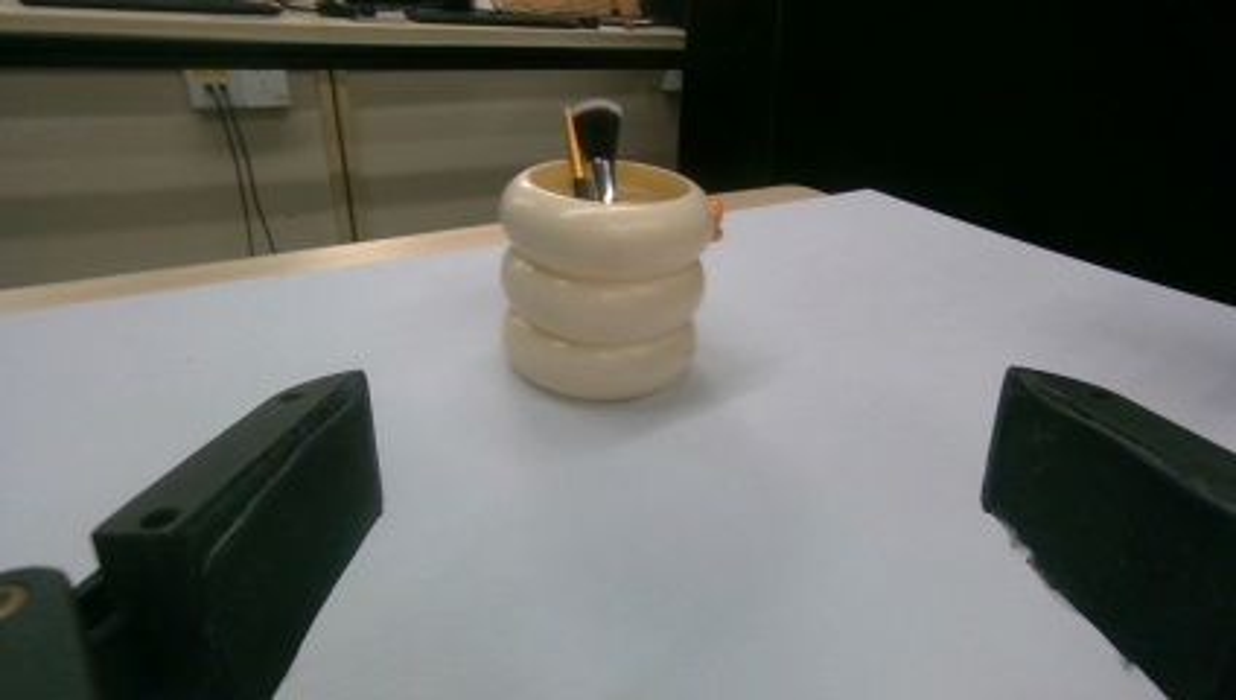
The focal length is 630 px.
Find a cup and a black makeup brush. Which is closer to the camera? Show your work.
Cup: at (601, 269), depth ≈ 27.3 cm
Black makeup brush: at (599, 112), depth ≈ 31.6 cm
Compare the depths: 27.3 < 31.6
Closer to the camera: cup
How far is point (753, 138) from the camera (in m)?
1.560
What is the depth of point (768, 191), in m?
0.749
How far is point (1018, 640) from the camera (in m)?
0.210
